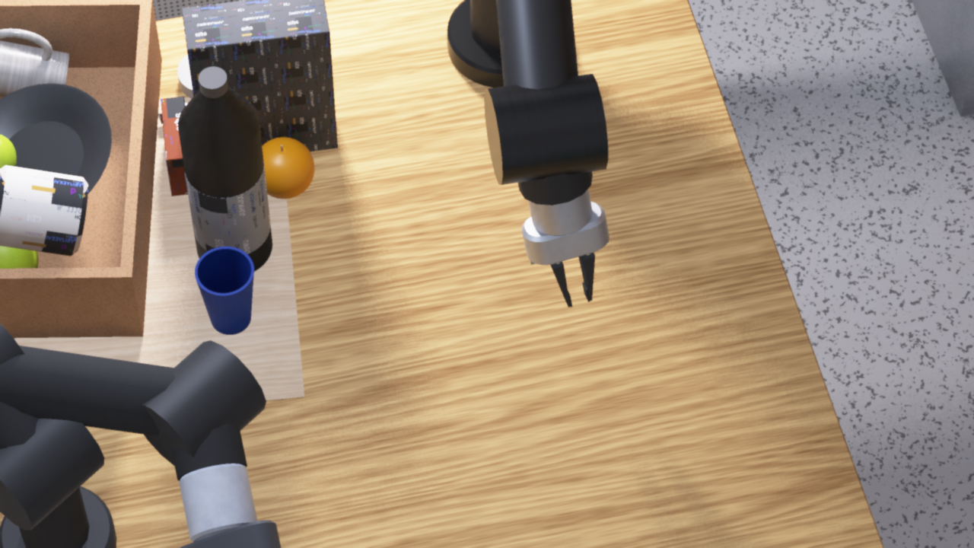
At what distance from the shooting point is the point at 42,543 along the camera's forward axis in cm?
263.3

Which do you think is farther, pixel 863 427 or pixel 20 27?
pixel 863 427

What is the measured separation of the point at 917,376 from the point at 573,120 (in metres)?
1.19

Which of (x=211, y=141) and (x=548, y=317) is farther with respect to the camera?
(x=548, y=317)

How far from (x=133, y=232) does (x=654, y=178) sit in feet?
2.05

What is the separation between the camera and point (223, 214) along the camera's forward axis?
2.81 metres

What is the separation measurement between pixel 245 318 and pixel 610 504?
463 millimetres

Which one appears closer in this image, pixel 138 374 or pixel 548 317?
pixel 138 374

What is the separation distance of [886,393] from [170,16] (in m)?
1.14

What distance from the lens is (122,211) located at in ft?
9.70

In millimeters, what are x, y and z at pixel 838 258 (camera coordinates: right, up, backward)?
(519, 23, -3744)

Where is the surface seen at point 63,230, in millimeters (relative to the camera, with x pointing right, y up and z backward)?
(-463, 47, -2775)

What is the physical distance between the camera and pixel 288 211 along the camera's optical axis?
9.724 ft

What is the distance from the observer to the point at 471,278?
291.2 cm

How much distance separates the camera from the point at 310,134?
2.98 metres

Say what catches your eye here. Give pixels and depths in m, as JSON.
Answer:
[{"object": "box", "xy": [173, 144], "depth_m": 2.926}]

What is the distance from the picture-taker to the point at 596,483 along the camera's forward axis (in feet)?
9.06

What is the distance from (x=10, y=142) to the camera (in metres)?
2.90
